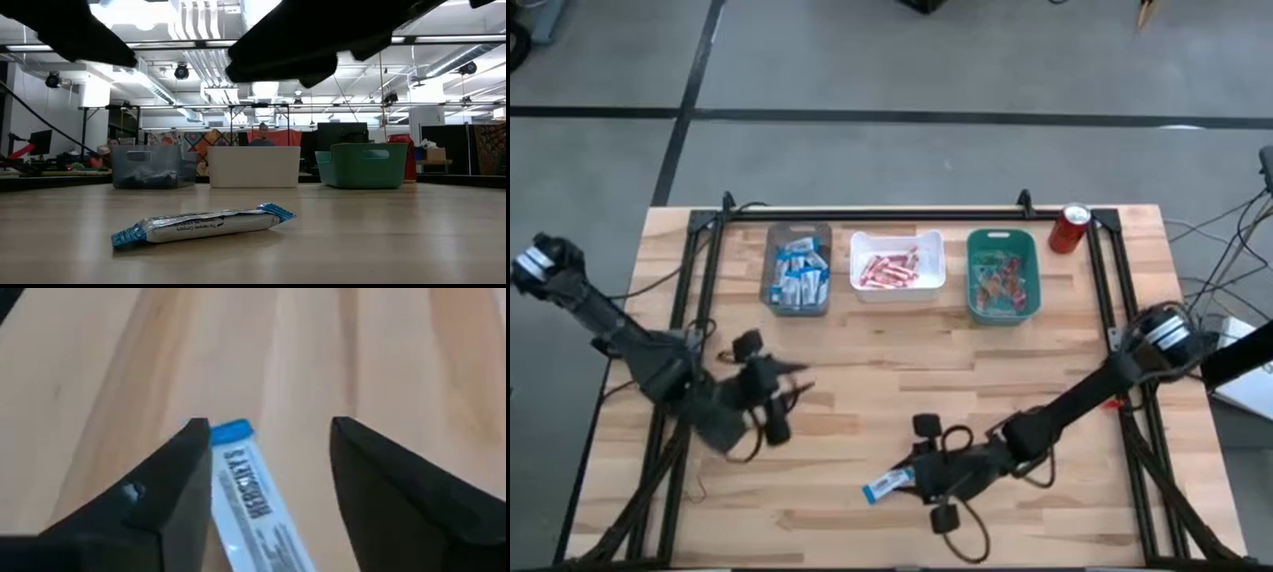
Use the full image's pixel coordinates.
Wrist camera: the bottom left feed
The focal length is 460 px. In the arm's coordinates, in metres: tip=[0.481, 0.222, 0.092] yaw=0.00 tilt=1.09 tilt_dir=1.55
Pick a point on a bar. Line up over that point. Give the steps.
Bar: pixel (263, 535)
Spot straight below the gripper: (259, 557)
Error right in the picture: about 0.002 m
Error up in the picture: about 0.009 m
Picture right, in the arm's axes = (cos(yaw), sin(yaw)) = (cos(0.00), sin(0.00)) = (1.000, 0.000)
Picture up, in the arm's axes = (-sin(yaw), cos(yaw)) = (0.000, 1.000)
Move = error right * picture right + error up * picture up = 0.002 * (1.000, 0.000) + 0.009 * (0.000, 1.000) = (0.002, 0.009) m
New position = tip + move = (0.481, 0.222) + (0.002, 0.009) = (0.483, 0.231) m
Length of the move = sqrt(0.002^2 + 0.009^2) = 0.009 m
Lined up before the move (within 0.02 m)? 0.009 < 0.02, so yes
